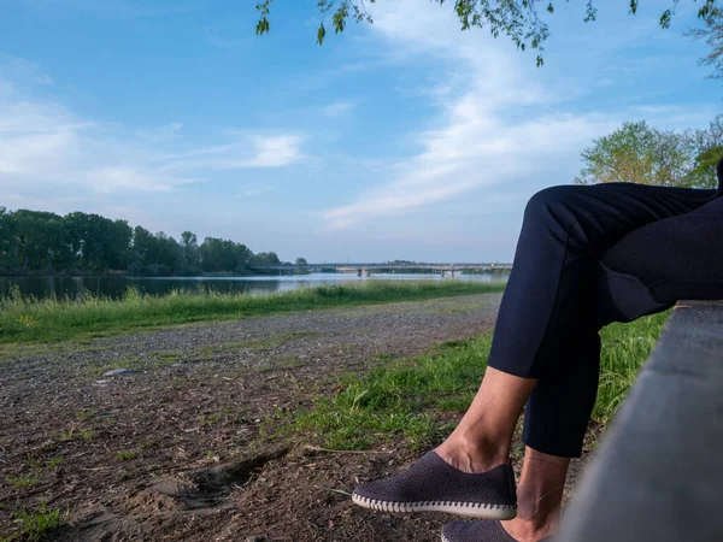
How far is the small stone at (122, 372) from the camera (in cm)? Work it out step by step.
Endpoints: (103, 373), (140, 369)
Physical size ≈ 36.1 cm
Size in pixels = √((140 − 103)² + (373 − 369)²) = 37 px
Focal length ≈ 570 px
Distance from the camera = focal length × physical size / size in pixels = 570 × 36.1 / 37 = 556.1 cm
